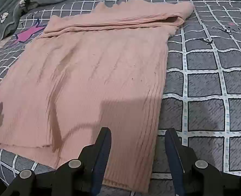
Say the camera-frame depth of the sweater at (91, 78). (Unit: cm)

Roughly 19.9 centimetres.

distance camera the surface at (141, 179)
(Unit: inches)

Somewhere near 4.9 inches.

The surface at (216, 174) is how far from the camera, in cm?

6.1 centimetres, roughly.

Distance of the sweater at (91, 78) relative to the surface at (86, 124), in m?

approx 0.059 metres

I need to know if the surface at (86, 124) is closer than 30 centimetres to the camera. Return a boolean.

True

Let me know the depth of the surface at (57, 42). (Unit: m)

It's roughly 0.322 metres from the lens.

